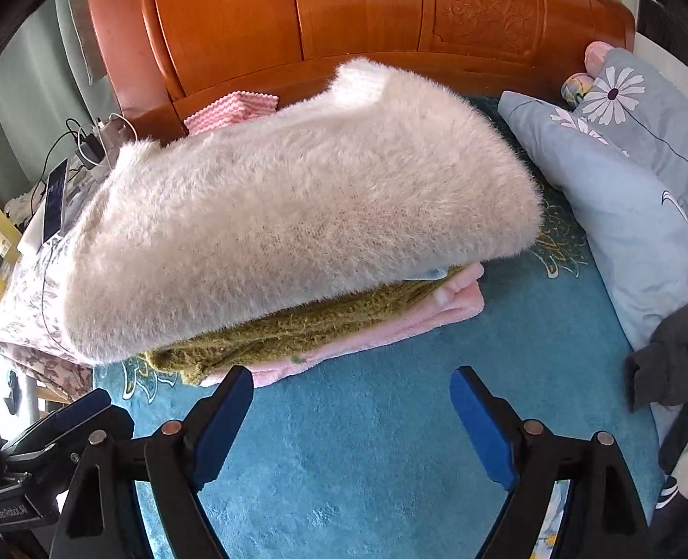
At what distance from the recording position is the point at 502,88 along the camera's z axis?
56.7 centimetres

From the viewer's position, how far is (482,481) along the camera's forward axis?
0.182 metres

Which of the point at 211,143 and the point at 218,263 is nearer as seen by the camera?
the point at 218,263

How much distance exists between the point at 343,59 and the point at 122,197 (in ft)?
1.787

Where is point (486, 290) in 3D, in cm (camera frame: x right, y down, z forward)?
(15.6, 1.1, 28.4)

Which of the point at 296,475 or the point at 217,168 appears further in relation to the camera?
the point at 296,475

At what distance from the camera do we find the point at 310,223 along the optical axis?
0.392 ft

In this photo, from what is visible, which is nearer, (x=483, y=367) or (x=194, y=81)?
(x=483, y=367)

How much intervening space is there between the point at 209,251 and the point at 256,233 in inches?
0.95

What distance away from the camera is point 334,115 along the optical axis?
180 mm

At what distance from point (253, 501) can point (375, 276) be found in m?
0.228

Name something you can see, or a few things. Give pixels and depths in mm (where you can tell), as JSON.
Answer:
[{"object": "wooden headboard", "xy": [351, 21]}, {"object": "folded fluffy cream sweater", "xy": [305, 206], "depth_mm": 123}, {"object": "teal floral blanket", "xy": [374, 461], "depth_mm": 204}, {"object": "pink garment", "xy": [397, 326], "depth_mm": 232}, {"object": "grey daisy pillow", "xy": [629, 183]}, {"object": "olive-green knit", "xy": [276, 330], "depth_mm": 189}]

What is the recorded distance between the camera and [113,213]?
157mm

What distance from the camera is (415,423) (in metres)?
0.220

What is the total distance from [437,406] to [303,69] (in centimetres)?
64.4

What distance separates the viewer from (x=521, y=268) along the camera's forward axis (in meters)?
0.296

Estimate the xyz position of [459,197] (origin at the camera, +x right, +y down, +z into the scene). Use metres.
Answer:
(0.052, -0.038, 0.118)

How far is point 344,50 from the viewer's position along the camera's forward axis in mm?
461
